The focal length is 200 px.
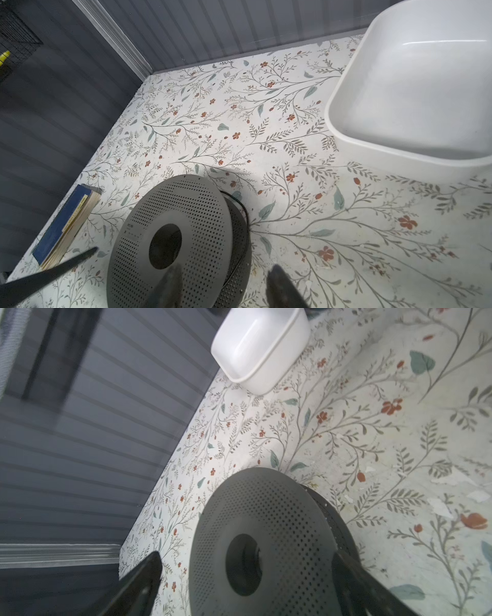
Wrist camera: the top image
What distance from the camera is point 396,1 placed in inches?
16.06

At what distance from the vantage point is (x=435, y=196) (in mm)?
245

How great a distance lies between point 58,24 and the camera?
55.3 centimetres

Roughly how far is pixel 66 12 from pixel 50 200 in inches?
20.92

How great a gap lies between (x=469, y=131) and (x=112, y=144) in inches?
29.36

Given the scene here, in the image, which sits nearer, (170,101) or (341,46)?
(341,46)

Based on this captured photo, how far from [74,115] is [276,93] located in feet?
2.075

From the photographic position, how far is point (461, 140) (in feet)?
0.860

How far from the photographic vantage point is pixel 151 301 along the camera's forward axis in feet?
0.218

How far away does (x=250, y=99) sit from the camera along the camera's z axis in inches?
17.70

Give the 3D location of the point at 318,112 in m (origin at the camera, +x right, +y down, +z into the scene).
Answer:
(0.120, -0.065, 0.363)

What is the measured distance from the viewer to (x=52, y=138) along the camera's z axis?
561mm

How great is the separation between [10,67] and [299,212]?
0.621m

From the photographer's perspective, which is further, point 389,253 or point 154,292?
point 389,253

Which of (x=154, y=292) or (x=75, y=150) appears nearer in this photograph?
(x=154, y=292)

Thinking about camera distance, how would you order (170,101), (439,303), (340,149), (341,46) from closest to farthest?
(439,303) < (340,149) < (341,46) < (170,101)

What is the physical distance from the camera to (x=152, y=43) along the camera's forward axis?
2.240 ft

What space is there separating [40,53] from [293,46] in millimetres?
686

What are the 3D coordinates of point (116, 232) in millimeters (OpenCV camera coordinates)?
(-271, 153, 396)

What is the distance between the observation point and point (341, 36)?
44.9 centimetres

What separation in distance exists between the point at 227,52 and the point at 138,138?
0.349 meters

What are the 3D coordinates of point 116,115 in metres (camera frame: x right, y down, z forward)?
(-0.482, -0.131, 0.717)

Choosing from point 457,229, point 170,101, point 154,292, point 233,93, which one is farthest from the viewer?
point 170,101
